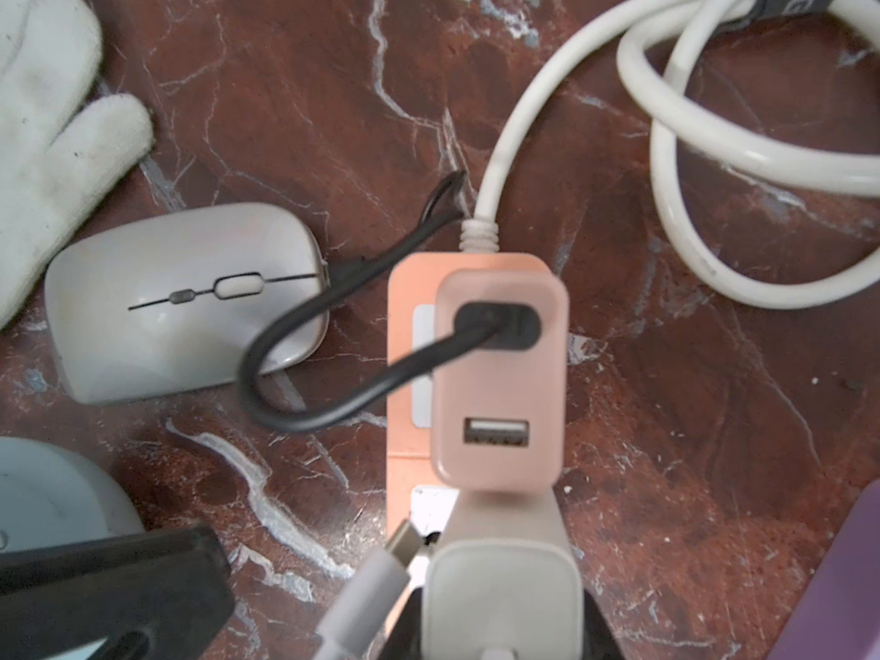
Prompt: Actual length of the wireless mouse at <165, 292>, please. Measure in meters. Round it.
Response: 0.10

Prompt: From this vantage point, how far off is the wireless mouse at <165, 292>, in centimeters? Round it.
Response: 15

